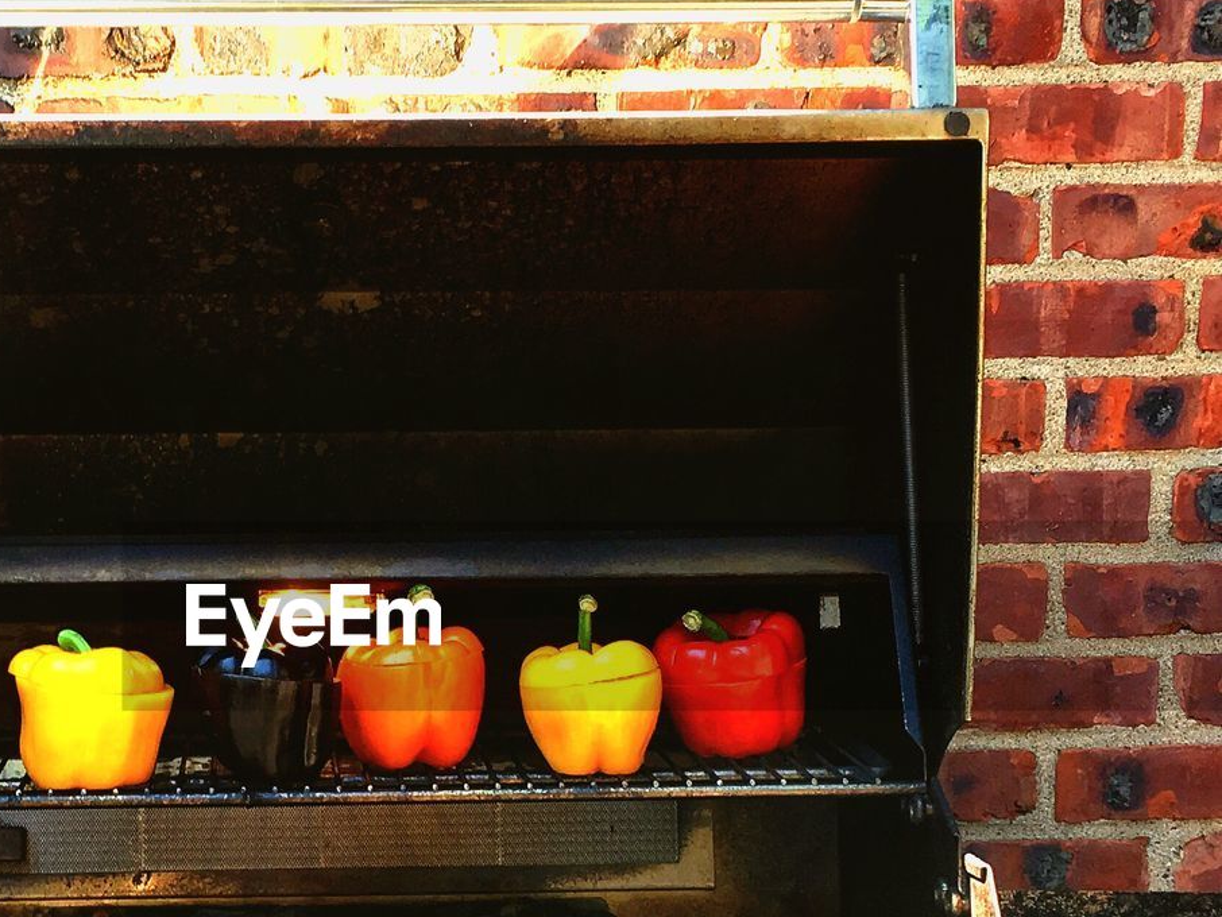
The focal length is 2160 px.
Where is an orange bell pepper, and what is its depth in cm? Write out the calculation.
Position in the image: (413, 699)
Endpoints: (347, 743), (479, 653)
Apparent size = √((479 - 347)² + (743 - 653)²) = 160 px
Real size ≈ 9.8 cm
Depth = focal length × real size / apparent size = 2160 × 9.8 / 160 = 132.3 cm
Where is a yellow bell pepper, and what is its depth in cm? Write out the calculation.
Position in the image: (590, 701)
Endpoints: (580, 600), (600, 770)
Apparent size = √((600 - 580)² + (770 - 600)²) = 171 px
Real size ≈ 10.5 cm
Depth = focal length × real size / apparent size = 2160 × 10.5 / 171 = 132.6 cm
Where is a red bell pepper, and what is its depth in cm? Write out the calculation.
Position in the image: (734, 681)
Endpoints: (688, 610), (777, 746)
Apparent size = √((777 - 688)² + (746 - 610)²) = 163 px
Real size ≈ 10.0 cm
Depth = focal length × real size / apparent size = 2160 × 10.0 / 163 = 132.5 cm
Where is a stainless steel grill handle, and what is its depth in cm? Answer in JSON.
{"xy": [285, 6], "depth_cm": 116.4}
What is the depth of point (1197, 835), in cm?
148.9
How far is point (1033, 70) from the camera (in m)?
1.427
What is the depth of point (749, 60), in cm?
142.9
